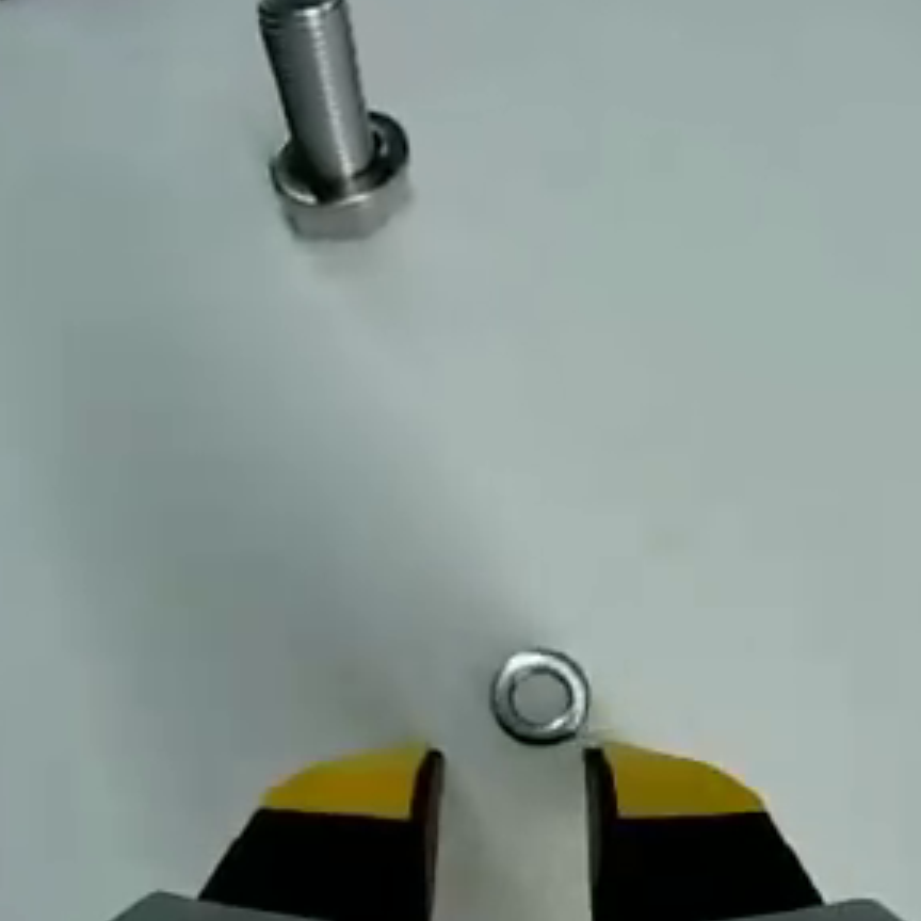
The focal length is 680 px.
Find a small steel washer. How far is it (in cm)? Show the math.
Pixel: (535, 663)
Edges: (490, 697), (590, 697)
Size in the image = 590 − 490 = 100 px
Actual size ≈ 2.0 cm
Distance from the camera = focal length × actual size / size in the image = 680 × 2.0 / 100 = 13.6 cm
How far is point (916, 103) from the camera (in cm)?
19.3
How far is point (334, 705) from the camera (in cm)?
12.6
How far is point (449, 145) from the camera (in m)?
0.179
